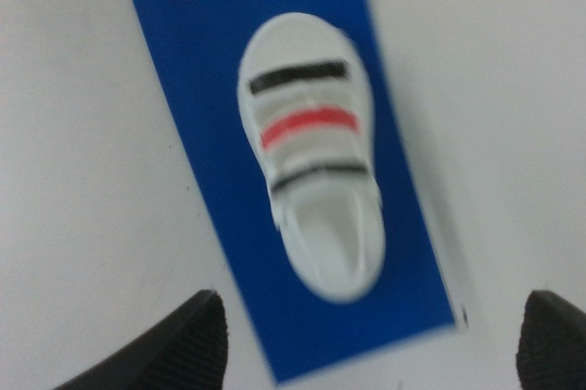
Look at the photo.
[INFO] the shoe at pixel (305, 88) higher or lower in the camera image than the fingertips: higher
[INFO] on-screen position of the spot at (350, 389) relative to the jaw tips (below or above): below
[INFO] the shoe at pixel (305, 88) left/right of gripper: left
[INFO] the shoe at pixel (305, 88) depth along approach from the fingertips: 8.8 centimetres
